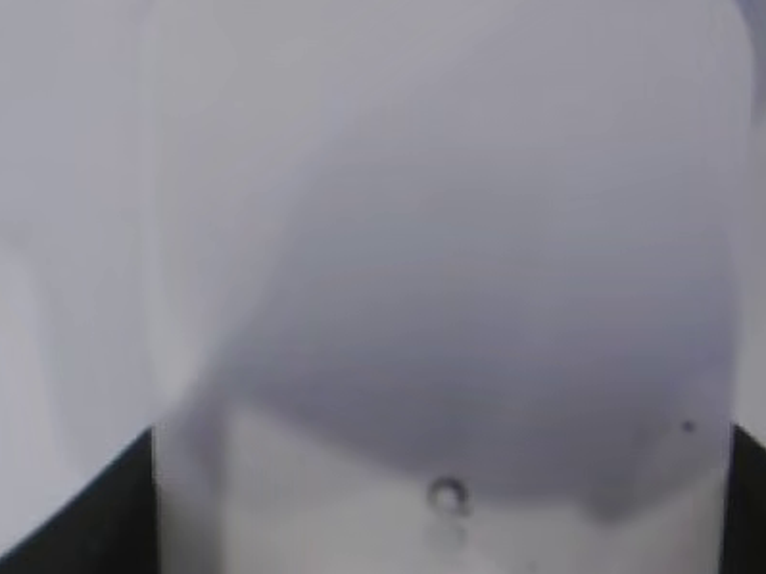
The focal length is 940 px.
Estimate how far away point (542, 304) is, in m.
0.10
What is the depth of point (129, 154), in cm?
14.1
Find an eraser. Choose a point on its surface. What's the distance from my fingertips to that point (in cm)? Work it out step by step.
Where the fingertips would meet: pixel (438, 477), depth ~ 12.1 cm
Eraser: pixel (444, 240), depth ~ 9.4 cm
Ahead = object depth - fingertip depth = 9.4 - 12.1 = -2.7 cm
Right of the fingertips ~ 0.1 cm
Down from the fingertips ~ -2.9 cm
Distance = sqrt(ahead**2 + right**2 + down**2) = sqrt((-2.7)**2 + 0.1**2 + (-2.9)**2) = 4.0 cm
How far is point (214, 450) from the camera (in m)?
0.10
